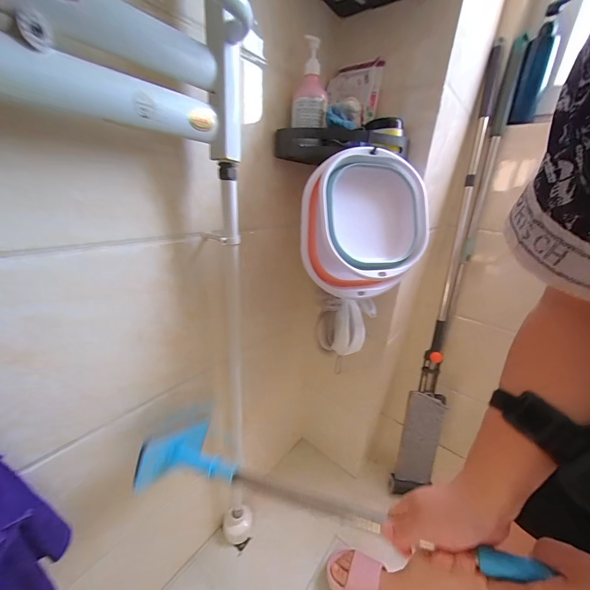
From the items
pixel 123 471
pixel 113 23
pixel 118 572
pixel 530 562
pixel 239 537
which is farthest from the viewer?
pixel 239 537

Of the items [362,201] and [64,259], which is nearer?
[64,259]

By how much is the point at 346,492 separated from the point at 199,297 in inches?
35.37

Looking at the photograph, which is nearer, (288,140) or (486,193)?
(288,140)

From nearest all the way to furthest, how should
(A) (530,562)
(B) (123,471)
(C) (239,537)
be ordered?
(A) (530,562) → (B) (123,471) → (C) (239,537)

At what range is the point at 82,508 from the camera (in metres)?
0.456

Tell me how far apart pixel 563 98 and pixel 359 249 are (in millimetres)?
351

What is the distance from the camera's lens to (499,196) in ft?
2.544

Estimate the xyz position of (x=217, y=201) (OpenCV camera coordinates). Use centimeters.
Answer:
(-14.2, -17.3, 49.0)

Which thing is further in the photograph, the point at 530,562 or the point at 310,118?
the point at 310,118

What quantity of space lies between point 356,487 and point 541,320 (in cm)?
97.3

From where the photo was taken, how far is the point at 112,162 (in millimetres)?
354

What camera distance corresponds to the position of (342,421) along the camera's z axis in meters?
0.963

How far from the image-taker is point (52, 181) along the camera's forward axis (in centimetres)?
31.4

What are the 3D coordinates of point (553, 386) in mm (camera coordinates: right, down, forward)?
(239, 84, 246)

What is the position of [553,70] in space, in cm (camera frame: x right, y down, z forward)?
(65.7, -57.0, 67.6)

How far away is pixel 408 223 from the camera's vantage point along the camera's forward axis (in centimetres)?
55.6

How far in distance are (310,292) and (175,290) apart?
413mm

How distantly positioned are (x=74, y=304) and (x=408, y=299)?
734 millimetres

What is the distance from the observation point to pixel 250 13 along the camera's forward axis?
1.152 ft

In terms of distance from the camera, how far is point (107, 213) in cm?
37.1

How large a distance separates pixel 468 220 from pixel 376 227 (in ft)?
1.452

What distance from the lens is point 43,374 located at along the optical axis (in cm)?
36.3
